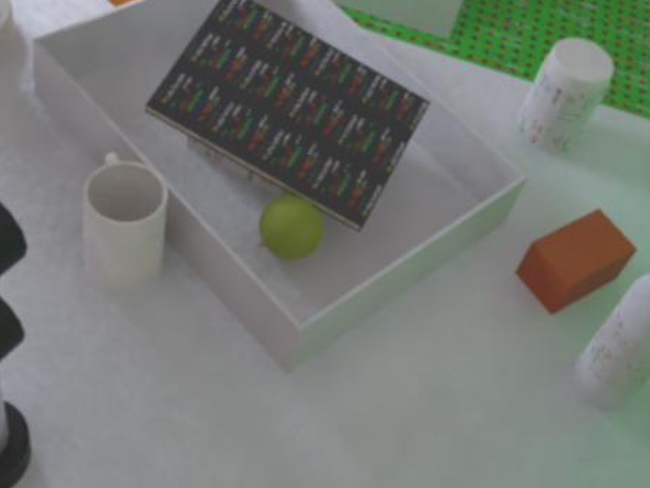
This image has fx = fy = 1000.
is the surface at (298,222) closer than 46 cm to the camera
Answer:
No
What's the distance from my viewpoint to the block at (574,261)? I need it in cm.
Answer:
Around 95.7 cm
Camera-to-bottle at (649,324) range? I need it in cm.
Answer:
Around 81.7 cm
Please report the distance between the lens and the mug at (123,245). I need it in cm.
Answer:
Around 85.4 cm
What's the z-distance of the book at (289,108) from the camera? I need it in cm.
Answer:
Around 95.0 cm
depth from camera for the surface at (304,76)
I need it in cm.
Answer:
Around 96.4 cm
